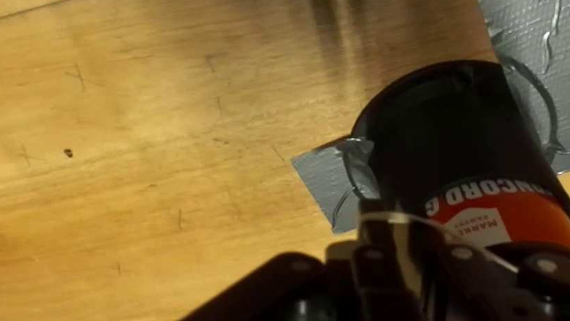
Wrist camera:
Where along the depth axis is the spot at pixel [261, 69], counting from the camera? -> about 0.248 metres
I'd like the distance from the camera to the spot at pixel [555, 139]. -> about 0.275 metres
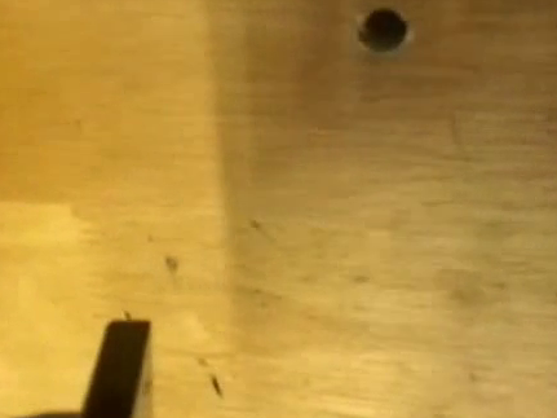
Where along the depth axis is the spot at pixel [153, 67], counting from the camera? -> about 0.225 metres
I'd like the distance from the camera to the spot at pixel [306, 157]. -> about 0.223 metres
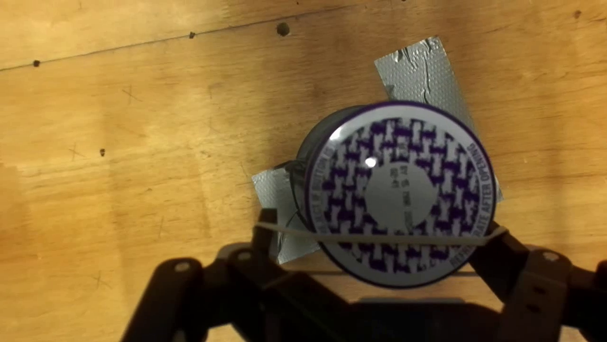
Where along the depth axis is the spot at pixel [538, 324], counting from the camera? -> about 0.079 metres
I'd like the distance from the camera to the spot at pixel [531, 170]. -> about 0.252 metres
